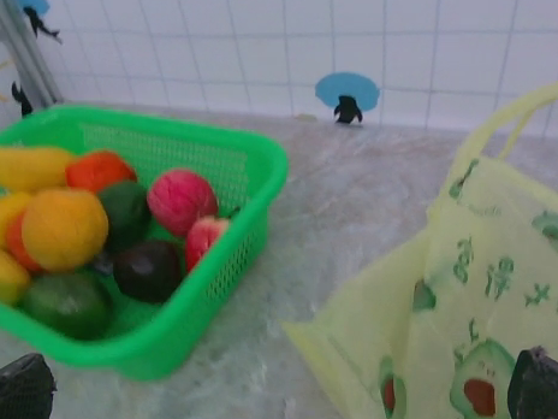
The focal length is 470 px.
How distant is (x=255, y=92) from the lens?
702mm

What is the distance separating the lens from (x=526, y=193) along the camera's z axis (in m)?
0.35

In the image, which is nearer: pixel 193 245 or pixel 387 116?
pixel 193 245

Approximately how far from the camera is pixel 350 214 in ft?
1.64

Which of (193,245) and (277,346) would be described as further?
(193,245)

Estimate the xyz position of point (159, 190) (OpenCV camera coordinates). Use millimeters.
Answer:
(-119, -18, 467)

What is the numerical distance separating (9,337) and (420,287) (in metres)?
0.38

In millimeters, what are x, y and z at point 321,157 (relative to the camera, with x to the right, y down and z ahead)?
(53, -65, 588)

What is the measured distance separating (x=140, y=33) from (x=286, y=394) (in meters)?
0.58

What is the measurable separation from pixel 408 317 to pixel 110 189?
1.061 feet

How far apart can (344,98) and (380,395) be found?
1.488ft

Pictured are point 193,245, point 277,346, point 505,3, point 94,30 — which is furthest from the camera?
point 94,30

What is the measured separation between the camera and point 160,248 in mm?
418

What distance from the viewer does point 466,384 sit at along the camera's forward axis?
302 millimetres

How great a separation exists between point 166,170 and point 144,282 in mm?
163

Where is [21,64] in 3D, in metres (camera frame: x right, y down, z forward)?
(-0.456, -0.256, 0.815)

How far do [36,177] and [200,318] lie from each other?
0.28 m

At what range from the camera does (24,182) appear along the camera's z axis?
20.55 inches

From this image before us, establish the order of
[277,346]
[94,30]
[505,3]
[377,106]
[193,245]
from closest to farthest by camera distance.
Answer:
[277,346], [193,245], [505,3], [377,106], [94,30]

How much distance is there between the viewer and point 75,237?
15.65 inches

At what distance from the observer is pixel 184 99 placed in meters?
0.77

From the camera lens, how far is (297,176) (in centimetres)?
56.4
